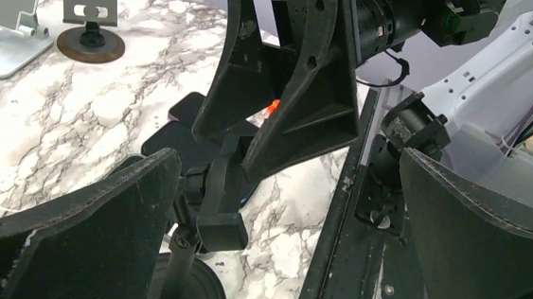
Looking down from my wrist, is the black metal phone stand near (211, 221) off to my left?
yep
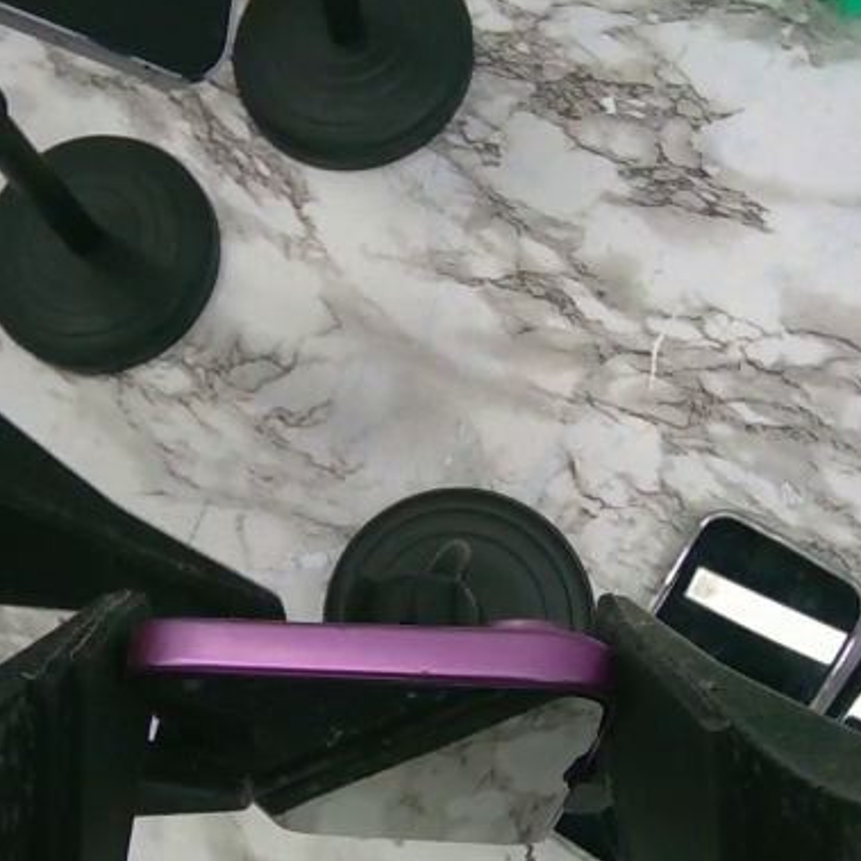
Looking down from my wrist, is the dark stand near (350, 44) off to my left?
yep
